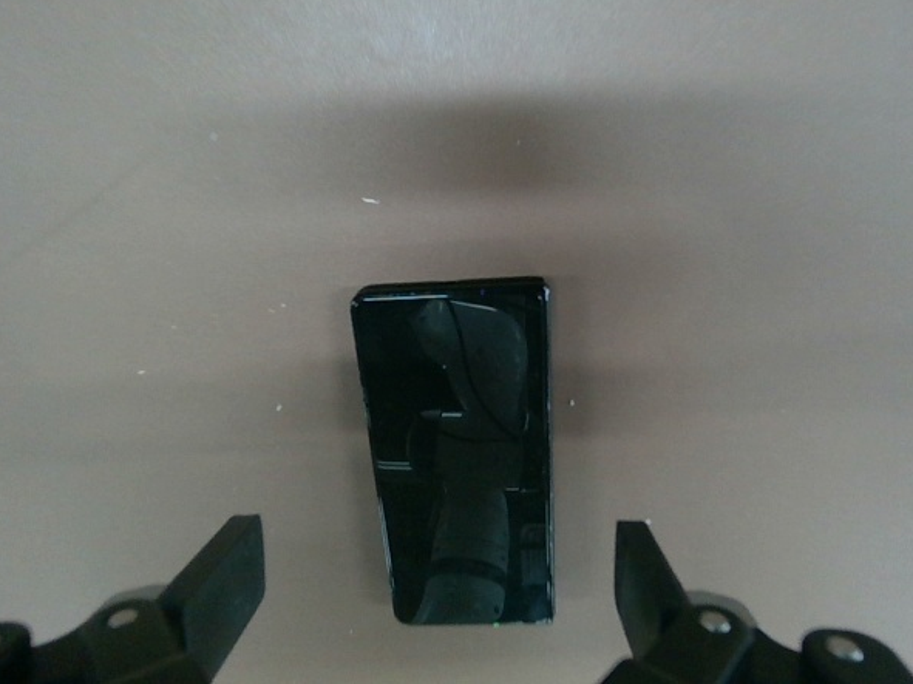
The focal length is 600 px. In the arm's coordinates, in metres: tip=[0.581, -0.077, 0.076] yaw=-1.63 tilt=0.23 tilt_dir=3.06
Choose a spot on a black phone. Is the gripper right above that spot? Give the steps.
Black phone: at (451, 352)
Spot straight below the gripper: (454, 416)
Error right in the picture: about -0.001 m
Error up in the picture: about 0.026 m
Picture right, in the arm's axes = (cos(yaw), sin(yaw)) = (cos(-1.63), sin(-1.63)) = (-0.059, -0.998)
Picture up, in the arm's axes = (-sin(yaw), cos(yaw)) = (0.998, -0.059)
Move = error right * picture right + error up * picture up = -0.001 * (-0.059, -0.998) + 0.026 * (0.998, -0.059) = (0.026, -0.001) m
Goal = tip + move = (0.581, -0.077) + (0.026, -0.001) = (0.607, -0.078) m
Distance to move = sqrt(0.026^2 + (-0.001)^2) = 0.026 m
Lined up (within 0.02 m)? 0.026 >= 0.02, so no
